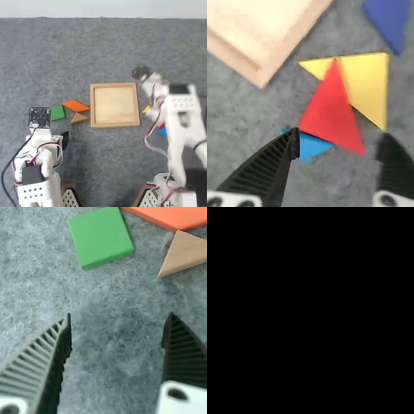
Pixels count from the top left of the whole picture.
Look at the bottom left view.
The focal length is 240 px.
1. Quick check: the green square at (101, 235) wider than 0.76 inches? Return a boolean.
true
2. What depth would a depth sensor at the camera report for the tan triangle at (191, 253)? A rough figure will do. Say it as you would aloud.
five inches
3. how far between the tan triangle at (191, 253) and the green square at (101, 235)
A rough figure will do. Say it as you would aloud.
two inches
